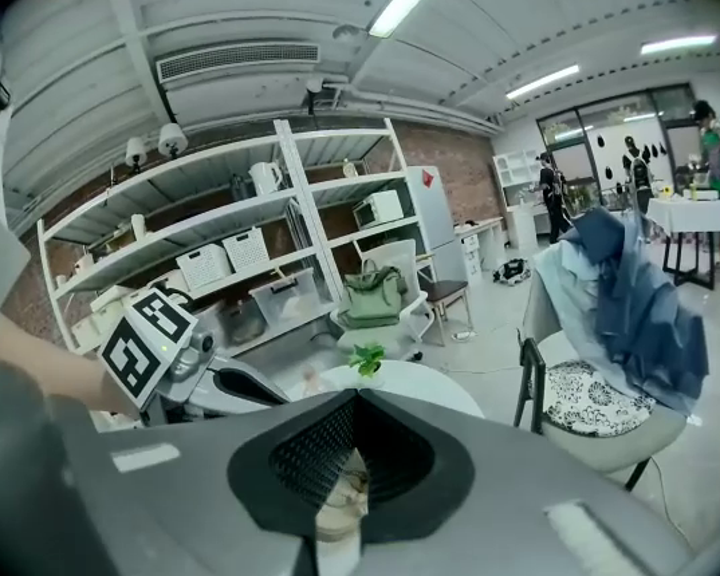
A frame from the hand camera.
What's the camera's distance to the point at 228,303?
154 cm
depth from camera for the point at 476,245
228 cm
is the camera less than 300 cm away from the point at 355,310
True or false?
true
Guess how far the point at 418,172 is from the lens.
178 cm
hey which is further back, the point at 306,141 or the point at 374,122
the point at 374,122
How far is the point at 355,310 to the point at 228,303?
112 cm
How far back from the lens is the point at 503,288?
199 cm
